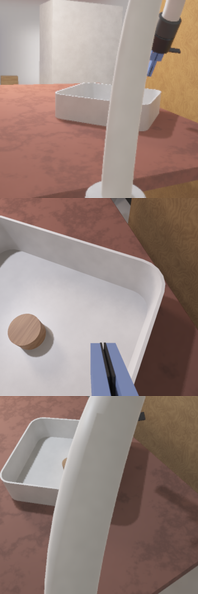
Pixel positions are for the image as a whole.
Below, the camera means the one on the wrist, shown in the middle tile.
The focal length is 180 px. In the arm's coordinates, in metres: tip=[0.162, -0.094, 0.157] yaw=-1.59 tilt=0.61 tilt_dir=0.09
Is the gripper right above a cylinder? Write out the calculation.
Cylinder: at (27, 331)
Going straight down, the gripper lands at: (102, 375)
Gap right in the image ≈ -0.098 m
Gap up in the image ≈ 0.053 m
Image right, in the arm's axes = (cos(yaw), sin(yaw)) = (cos(-1.59), sin(-1.59)) = (-0.019, -1.000)
Image up, in the arm's axes = (-sin(yaw), cos(yaw)) = (1.000, -0.019)
Move = gap right · image right + gap up · image up = -0.098 · (-0.019, -1.000) + 0.053 · (1.000, -0.019) = (0.055, 0.097) m
Target = tip + move = (0.162, -0.094) + (0.055, 0.097) = (0.217, 0.003) m
Distance to move = √(0.055² + 0.097²) = 0.112 m
Lined up (within 0.02 m)? 0.112 ≥ 0.02, so no
